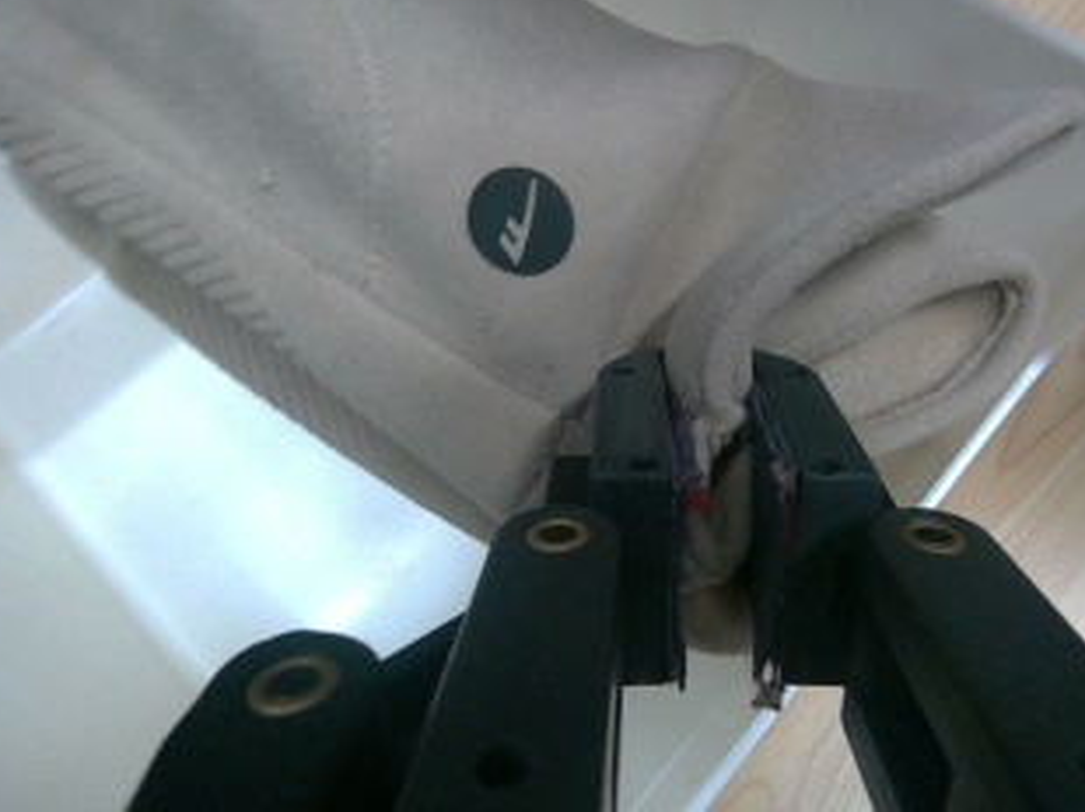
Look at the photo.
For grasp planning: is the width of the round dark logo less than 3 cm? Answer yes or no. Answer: Yes.
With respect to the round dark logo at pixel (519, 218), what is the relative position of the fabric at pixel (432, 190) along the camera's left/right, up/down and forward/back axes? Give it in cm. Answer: left 1.4, up 0.4, back 0.4
